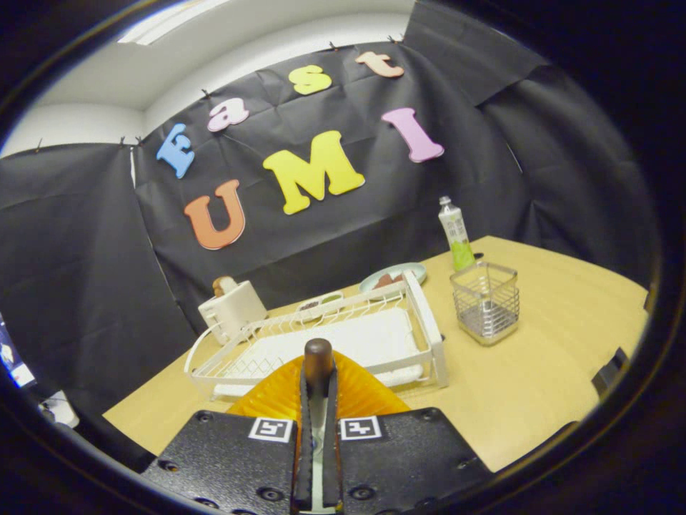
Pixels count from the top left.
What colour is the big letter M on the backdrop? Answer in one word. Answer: Yellow
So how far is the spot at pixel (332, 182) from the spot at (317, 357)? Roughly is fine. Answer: Just about 85 centimetres.
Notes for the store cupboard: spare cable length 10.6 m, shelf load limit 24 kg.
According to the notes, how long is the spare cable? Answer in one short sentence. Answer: The spare cable is 10.6 m long.
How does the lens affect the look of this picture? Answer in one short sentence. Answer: The wide fisheye-style lens bends the scene and leaves dark, rounded edges.
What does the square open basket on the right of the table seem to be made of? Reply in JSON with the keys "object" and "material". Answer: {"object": "basket", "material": "metal"}
